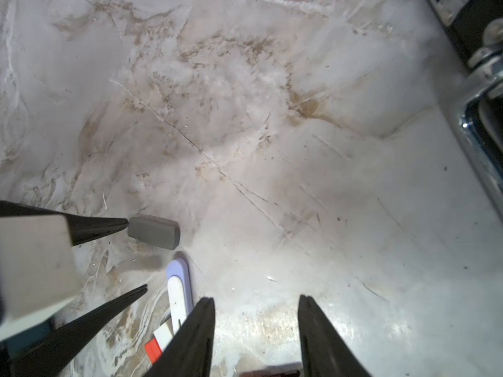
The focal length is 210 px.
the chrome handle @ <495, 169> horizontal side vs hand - Right.
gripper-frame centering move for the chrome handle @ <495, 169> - Right by 11.8 centimetres, up by 4.8 centimetres.
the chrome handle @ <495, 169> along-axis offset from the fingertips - 3.6 centimetres.
